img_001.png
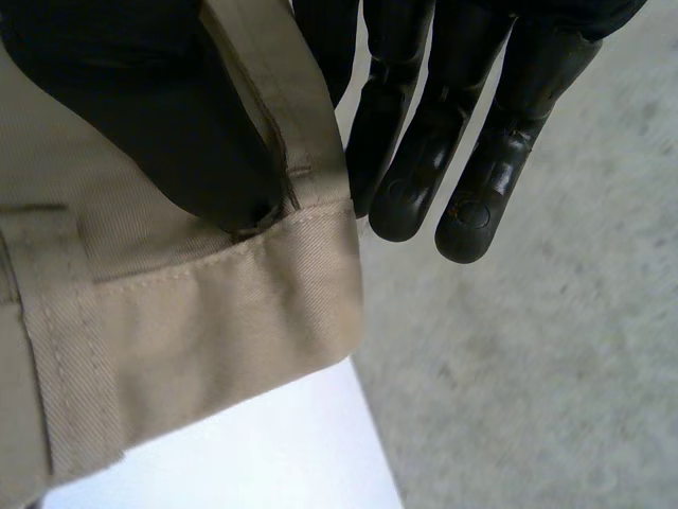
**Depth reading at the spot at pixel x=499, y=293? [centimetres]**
48.3

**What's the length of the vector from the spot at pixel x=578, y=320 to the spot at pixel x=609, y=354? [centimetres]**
4.8

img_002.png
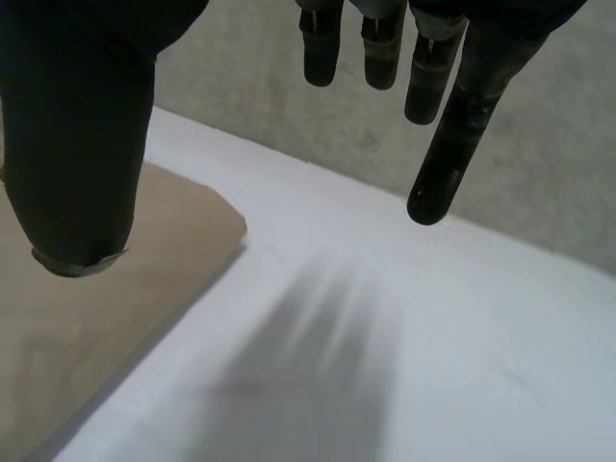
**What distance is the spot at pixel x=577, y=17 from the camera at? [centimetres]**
50.2

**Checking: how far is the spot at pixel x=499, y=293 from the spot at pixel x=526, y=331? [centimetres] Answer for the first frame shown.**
5.3

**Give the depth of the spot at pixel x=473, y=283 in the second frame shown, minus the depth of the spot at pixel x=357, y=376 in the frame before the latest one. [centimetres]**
-12.3

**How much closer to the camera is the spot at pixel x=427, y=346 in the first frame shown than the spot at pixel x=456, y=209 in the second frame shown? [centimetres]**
12.6

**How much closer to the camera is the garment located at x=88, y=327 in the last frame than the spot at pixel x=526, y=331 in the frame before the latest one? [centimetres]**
26.2

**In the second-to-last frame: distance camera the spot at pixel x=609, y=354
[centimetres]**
45.8

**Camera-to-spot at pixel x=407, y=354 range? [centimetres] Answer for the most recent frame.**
27.0

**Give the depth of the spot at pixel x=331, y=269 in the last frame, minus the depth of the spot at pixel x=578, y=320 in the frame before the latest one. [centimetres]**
-11.6

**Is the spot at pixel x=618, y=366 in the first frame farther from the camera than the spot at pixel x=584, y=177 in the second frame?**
Nope.

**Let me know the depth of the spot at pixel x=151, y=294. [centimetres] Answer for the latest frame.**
25.2

